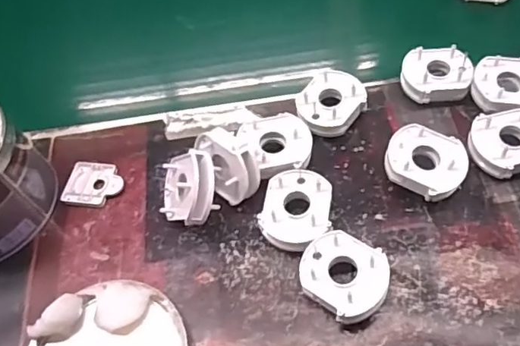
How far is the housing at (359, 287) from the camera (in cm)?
43.2
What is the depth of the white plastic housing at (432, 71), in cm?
55.1
